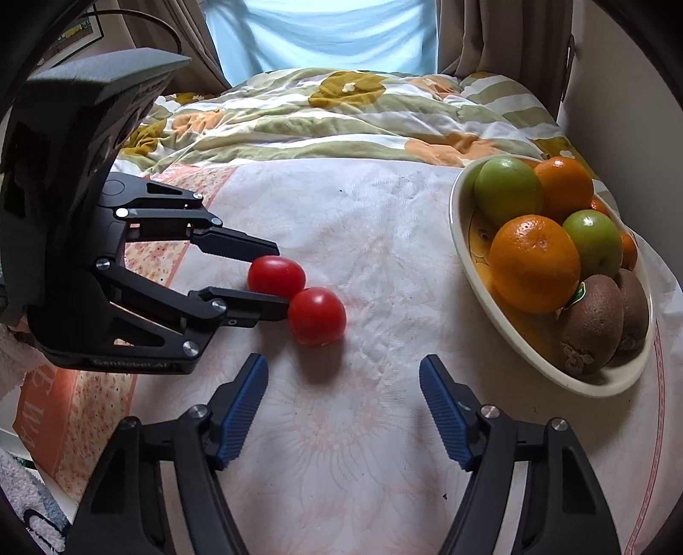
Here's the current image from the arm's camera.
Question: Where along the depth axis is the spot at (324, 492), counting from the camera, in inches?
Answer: 4 inches

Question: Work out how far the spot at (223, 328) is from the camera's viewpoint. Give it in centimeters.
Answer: 16 centimeters

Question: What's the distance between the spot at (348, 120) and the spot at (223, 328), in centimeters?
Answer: 64 centimeters

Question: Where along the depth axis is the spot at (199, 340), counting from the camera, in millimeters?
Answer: 98 millimeters

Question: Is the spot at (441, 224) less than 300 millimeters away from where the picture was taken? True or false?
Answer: True

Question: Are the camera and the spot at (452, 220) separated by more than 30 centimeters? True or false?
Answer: False

